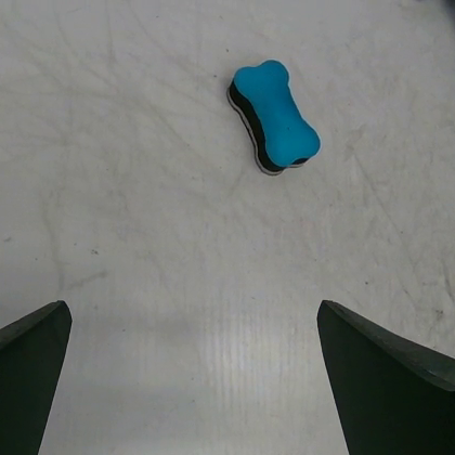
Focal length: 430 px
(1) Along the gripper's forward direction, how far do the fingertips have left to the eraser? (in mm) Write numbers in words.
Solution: one hundred fifty-two millimetres
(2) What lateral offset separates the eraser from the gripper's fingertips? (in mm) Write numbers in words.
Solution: fifty-eight millimetres right
